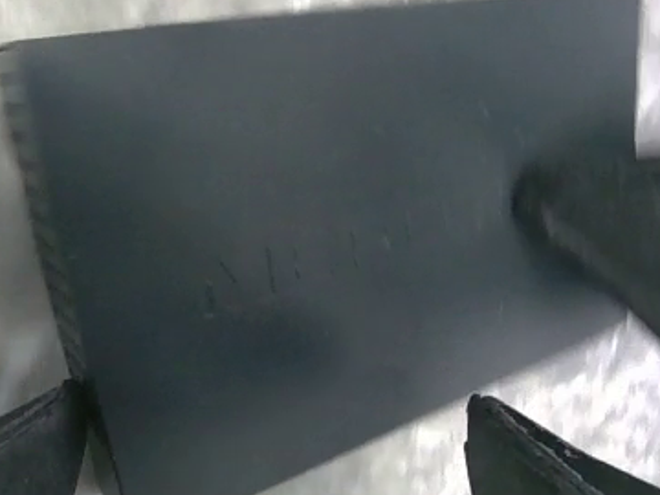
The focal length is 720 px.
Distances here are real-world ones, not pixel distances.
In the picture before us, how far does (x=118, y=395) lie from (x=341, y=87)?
7.6cm

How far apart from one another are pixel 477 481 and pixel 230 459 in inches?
2.04

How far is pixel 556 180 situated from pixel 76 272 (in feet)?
0.369

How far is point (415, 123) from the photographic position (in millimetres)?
161

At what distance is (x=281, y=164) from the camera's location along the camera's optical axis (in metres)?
0.145

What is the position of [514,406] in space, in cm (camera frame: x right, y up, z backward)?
(6.2, -5.3, -23.8)

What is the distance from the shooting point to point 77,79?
121mm

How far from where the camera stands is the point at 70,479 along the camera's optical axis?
133mm

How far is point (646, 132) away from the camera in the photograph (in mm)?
250

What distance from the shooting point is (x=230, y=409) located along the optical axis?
0.148 m

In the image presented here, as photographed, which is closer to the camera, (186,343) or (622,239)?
(186,343)

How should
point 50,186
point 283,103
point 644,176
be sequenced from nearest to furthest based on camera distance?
point 50,186, point 283,103, point 644,176

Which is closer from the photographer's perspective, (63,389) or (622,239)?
(63,389)

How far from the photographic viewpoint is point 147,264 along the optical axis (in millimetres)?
133

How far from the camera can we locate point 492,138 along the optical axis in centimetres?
17.5

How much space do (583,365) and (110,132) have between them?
192mm

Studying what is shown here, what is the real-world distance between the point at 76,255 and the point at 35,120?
2.4 centimetres

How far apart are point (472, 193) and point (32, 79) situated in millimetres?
101

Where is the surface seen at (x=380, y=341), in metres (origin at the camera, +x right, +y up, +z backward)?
(0.012, -0.022, -0.166)

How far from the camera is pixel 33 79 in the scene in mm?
118

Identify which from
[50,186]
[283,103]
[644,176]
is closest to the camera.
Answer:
[50,186]

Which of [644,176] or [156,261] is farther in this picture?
[644,176]

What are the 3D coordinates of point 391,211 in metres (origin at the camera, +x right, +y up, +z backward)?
(0.013, 0.008, -0.162)
